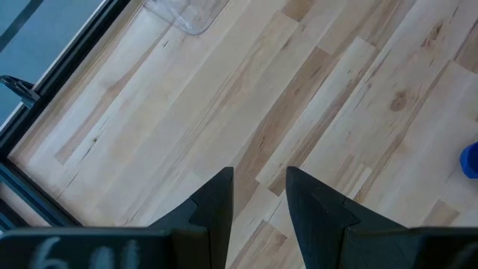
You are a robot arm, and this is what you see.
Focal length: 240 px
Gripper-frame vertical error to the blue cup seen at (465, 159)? Down: 8.5 centimetres.
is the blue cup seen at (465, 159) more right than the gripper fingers Yes.
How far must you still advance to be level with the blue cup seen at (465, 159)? 20.0 centimetres.
